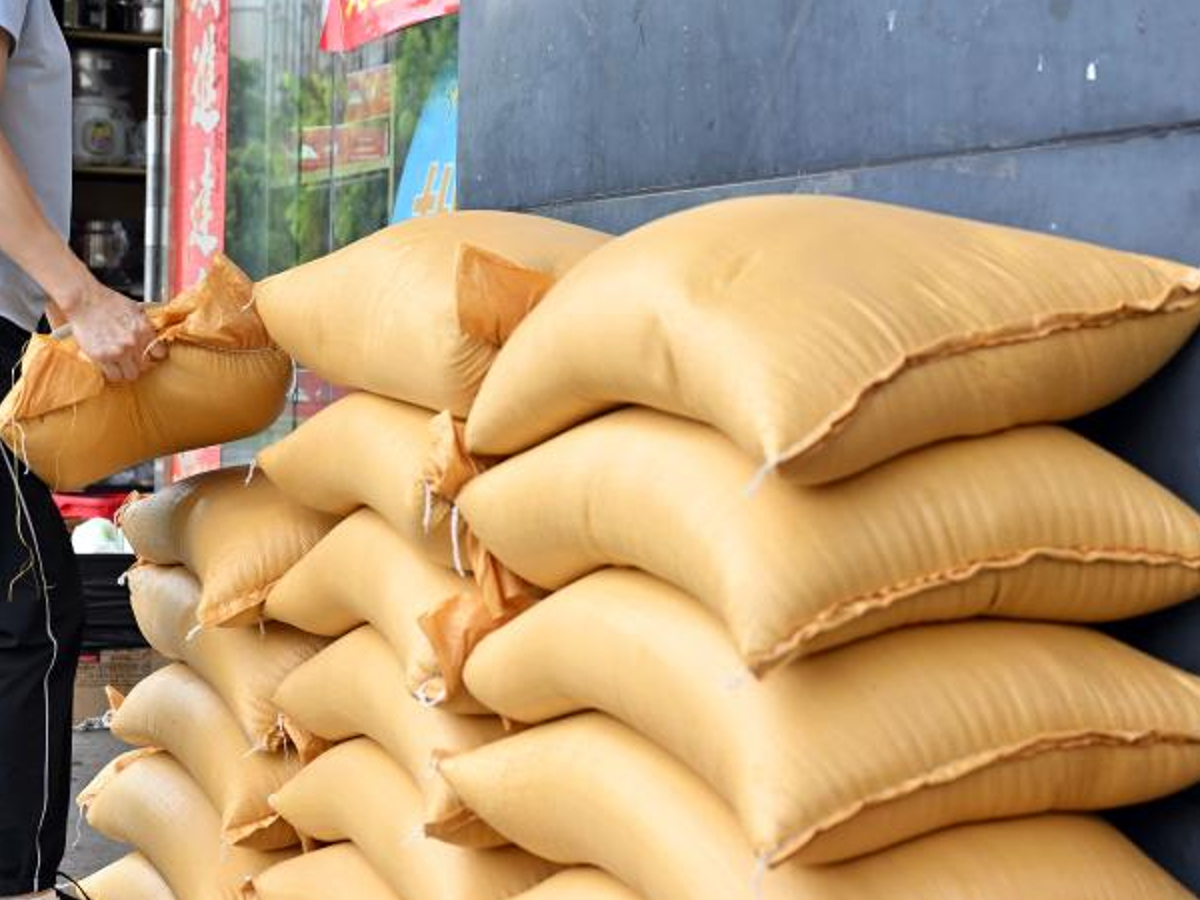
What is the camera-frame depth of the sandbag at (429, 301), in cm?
207.6
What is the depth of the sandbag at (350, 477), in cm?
214.6
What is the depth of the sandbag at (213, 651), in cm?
243.2
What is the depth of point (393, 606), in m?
2.12
